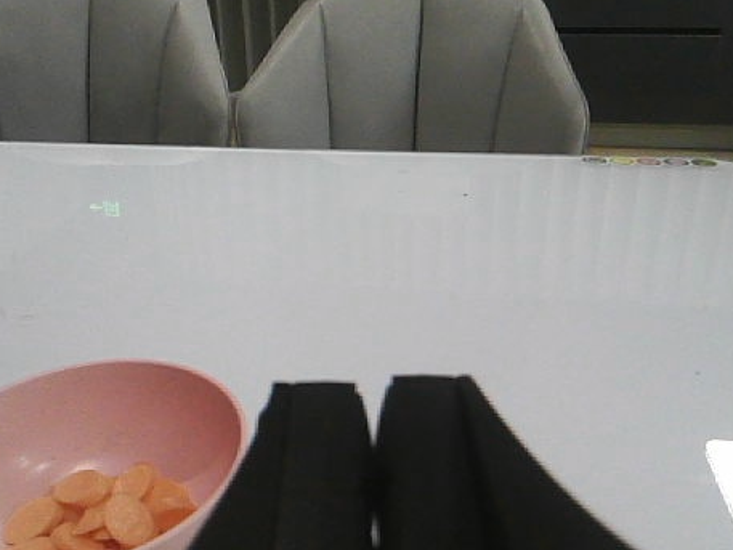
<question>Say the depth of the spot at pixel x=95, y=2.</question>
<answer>1.159 m</answer>
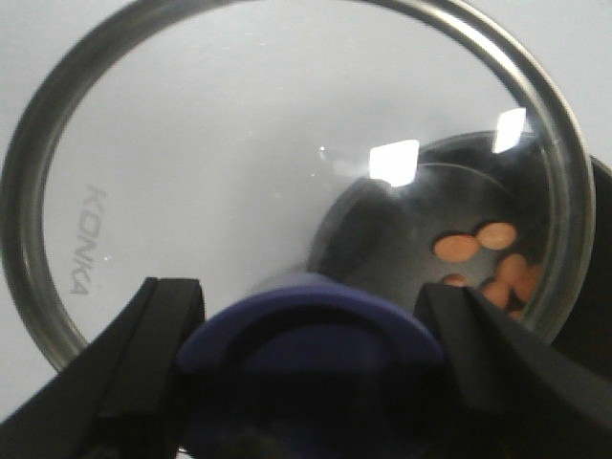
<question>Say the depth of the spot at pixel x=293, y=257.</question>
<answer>0.307 m</answer>
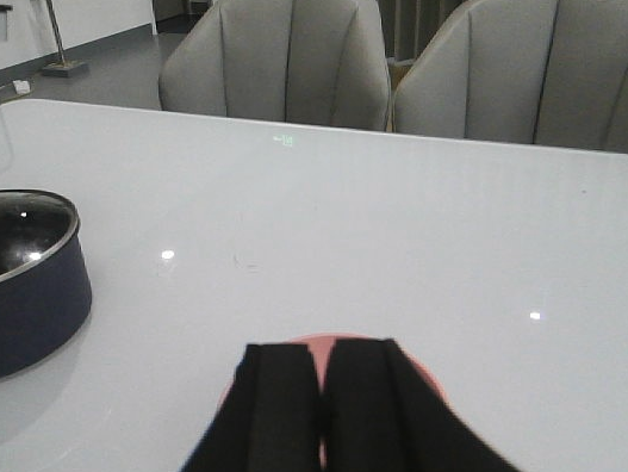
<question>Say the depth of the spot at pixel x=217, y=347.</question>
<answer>0.475 m</answer>
